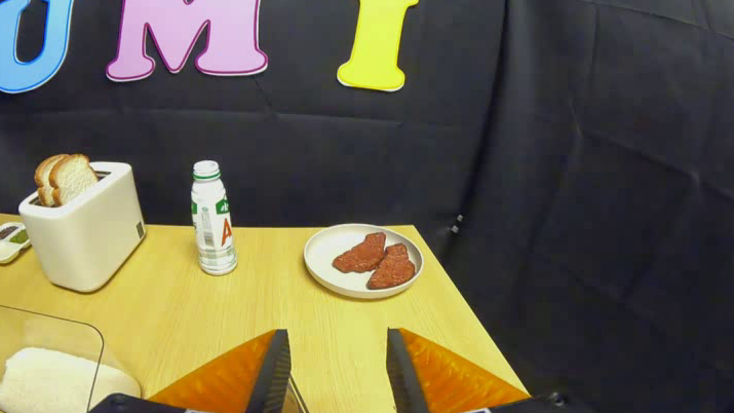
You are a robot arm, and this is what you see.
Please verify whether the lens is less than 800 millimetres from the white toaster at x=83, y=225. (Y/N) Answer: Y
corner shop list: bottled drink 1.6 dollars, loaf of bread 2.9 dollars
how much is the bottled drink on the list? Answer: 1.6 dollars
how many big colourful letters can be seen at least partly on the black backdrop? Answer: three letters
Do you think the point at x=198, y=15 or the point at x=481, y=70 is closer to the camera? Answer: The point at x=198, y=15
whether the spot at x=325, y=252 is farther from the viewer than the small bottle at x=213, y=218
(Y/N) Answer: Y
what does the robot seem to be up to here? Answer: it looks like it's getting ready to handle food or kitchen items on the table.
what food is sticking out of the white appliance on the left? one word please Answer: bread
